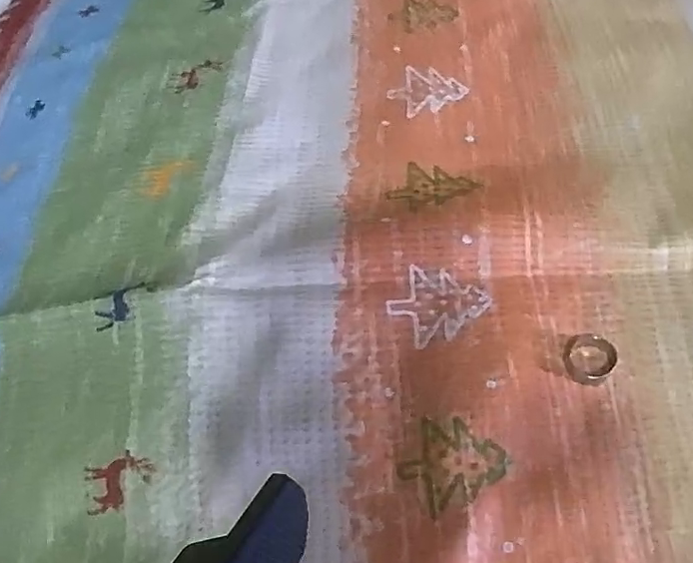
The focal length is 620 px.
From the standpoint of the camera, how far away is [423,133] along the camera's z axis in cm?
29.9

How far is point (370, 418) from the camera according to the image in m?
0.226

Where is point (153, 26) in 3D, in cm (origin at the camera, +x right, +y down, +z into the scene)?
(-14.8, -18.0, 40.2)

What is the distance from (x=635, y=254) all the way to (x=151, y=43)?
338 millimetres

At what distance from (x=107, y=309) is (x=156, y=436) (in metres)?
0.068

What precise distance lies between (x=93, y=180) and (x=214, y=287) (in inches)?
4.88

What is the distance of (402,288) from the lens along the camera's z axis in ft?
0.829

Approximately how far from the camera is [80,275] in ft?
0.958

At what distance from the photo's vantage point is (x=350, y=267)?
0.261 meters

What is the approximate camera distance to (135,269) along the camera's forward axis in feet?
0.936

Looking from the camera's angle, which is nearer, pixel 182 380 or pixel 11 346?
pixel 182 380

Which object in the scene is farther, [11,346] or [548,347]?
[11,346]

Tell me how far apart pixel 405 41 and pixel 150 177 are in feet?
0.529

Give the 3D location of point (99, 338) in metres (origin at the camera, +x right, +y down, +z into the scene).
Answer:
(-0.116, 0.024, 0.267)

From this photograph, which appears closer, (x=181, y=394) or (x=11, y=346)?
(x=181, y=394)

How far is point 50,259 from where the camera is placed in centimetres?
30.3

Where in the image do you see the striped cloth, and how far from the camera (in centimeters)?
(120, 227), 30.3 centimeters

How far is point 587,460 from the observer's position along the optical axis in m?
0.204
